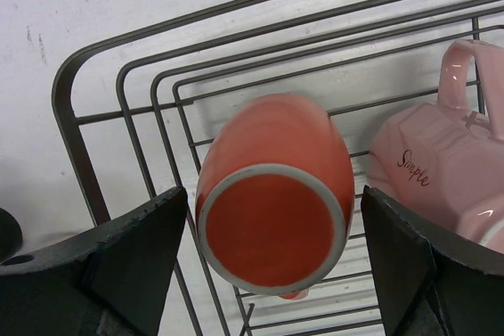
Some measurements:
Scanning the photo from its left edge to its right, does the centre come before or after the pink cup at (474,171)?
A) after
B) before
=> B
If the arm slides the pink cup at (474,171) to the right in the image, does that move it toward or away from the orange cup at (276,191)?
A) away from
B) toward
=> A
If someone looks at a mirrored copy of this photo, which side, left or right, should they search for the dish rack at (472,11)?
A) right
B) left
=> B
